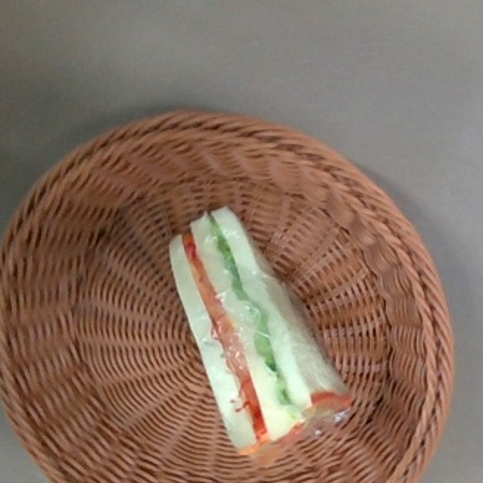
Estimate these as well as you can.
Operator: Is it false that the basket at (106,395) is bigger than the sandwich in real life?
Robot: No.
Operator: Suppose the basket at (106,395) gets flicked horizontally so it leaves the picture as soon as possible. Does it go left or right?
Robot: Left.
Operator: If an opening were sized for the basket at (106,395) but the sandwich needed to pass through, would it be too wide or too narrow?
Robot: Too wide.
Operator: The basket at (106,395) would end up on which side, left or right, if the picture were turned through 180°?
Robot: Right.
